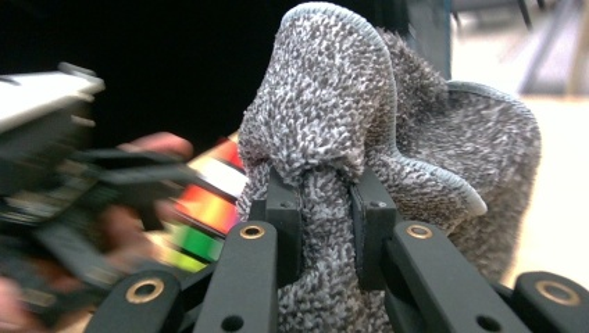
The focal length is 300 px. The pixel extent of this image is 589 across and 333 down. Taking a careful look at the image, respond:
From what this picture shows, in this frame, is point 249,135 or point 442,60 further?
point 442,60

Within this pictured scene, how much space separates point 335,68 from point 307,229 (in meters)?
0.046

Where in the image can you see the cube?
(210, 208)

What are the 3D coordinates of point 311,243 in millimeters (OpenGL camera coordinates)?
(5, -21, -81)

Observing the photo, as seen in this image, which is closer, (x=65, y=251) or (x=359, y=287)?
(x=359, y=287)

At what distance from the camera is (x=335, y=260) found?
0.259 ft

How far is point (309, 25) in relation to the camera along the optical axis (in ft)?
0.296

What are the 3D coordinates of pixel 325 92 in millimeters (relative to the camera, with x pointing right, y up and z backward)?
(9, 21, -85)

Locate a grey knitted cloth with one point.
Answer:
(361,132)

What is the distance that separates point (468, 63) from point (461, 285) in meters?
2.617

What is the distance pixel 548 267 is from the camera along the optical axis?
0.217 metres

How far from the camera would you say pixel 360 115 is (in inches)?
3.32

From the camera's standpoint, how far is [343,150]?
0.264 feet

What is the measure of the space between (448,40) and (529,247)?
179.1cm

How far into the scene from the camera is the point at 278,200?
78 mm

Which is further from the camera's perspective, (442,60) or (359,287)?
(442,60)

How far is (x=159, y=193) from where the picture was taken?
0.184 metres

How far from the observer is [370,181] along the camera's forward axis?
0.085 meters

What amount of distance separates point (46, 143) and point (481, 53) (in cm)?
279.1
